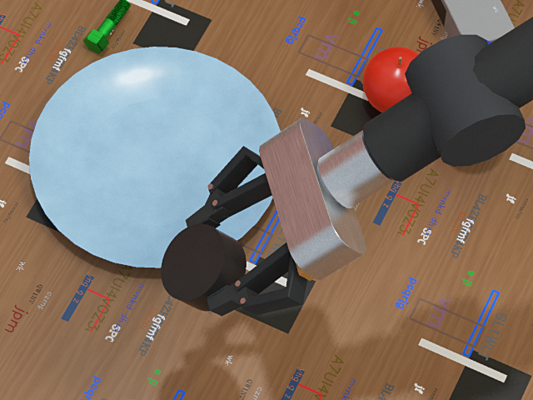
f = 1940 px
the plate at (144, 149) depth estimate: 1.68 metres.
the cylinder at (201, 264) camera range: 1.41 metres.
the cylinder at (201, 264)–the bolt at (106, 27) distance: 0.38 metres.
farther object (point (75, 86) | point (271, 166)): Point (75, 86).
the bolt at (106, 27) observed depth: 1.72 metres.
